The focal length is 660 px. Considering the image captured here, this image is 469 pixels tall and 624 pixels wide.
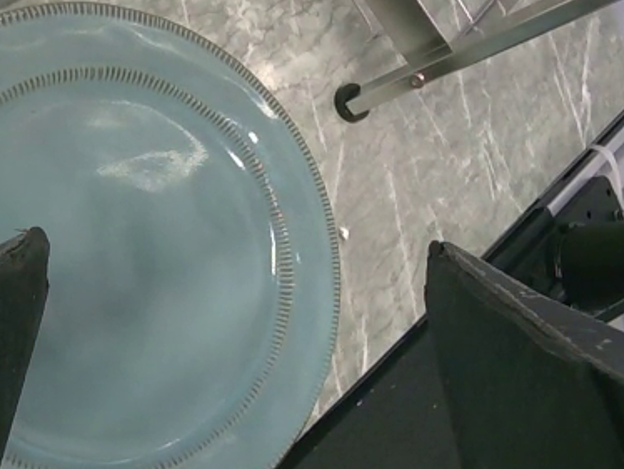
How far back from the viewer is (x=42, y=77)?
253 millimetres

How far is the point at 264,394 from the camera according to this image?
0.994 ft

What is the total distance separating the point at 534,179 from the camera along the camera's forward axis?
1.674 feet

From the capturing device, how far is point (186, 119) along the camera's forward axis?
0.298 meters

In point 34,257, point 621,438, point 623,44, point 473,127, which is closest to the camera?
point 621,438

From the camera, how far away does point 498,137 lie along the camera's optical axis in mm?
489

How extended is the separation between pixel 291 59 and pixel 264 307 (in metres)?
0.150

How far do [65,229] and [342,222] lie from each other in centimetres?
17.1

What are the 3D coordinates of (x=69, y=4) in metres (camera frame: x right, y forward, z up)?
(-0.105, 0.267, 0.099)

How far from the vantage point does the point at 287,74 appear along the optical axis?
1.222ft

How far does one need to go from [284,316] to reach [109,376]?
88mm

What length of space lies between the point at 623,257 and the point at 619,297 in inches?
1.07

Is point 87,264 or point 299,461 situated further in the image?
point 299,461

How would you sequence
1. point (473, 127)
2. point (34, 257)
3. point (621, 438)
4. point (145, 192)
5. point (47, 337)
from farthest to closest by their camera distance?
point (473, 127)
point (145, 192)
point (47, 337)
point (34, 257)
point (621, 438)

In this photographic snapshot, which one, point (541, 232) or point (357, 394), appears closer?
point (357, 394)

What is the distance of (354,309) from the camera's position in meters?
0.382

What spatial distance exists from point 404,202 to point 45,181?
231 millimetres

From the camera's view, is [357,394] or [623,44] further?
[623,44]

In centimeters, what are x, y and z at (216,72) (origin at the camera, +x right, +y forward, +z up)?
(-4.5, 30.0, 7.6)

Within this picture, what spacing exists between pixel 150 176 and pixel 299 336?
0.103m

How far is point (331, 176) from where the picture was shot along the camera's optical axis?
15.09 inches

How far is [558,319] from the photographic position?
100 millimetres

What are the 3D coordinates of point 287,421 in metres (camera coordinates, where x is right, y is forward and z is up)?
(-0.012, 0.303, -0.084)
